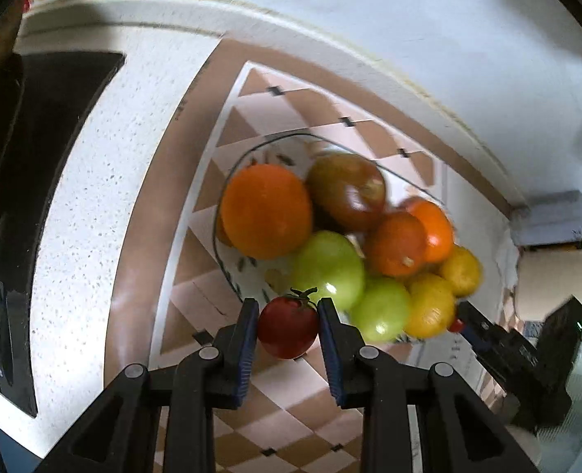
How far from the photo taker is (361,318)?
0.187 metres

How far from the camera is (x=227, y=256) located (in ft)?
0.657

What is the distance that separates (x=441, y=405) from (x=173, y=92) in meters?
0.283

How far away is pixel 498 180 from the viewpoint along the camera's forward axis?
0.350 metres

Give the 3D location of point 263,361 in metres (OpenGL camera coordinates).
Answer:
(-0.024, -0.109, -0.201)

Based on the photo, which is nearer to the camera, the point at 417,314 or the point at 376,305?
the point at 376,305

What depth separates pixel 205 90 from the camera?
0.678 feet

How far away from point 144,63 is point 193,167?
0.146 m

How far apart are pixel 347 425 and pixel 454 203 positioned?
331 mm

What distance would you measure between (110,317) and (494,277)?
1.831 ft

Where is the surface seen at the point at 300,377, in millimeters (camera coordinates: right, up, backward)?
(9, -132, -210)

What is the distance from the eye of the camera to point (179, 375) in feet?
0.195

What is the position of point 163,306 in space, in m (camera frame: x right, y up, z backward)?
(-0.102, -0.057, -0.178)

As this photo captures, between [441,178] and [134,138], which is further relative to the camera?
[441,178]

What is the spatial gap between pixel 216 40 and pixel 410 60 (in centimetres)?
22.5

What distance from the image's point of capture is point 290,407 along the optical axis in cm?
20.4

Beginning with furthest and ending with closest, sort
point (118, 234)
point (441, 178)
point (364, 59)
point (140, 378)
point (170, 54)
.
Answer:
point (441, 178), point (364, 59), point (170, 54), point (118, 234), point (140, 378)

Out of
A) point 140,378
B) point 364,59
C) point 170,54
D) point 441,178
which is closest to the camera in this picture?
point 140,378

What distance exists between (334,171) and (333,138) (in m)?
0.088

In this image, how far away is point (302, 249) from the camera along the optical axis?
0.180m

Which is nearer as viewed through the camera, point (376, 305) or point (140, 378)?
point (140, 378)

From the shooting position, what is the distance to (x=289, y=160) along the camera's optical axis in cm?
21.3

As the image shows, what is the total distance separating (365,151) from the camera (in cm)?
26.2
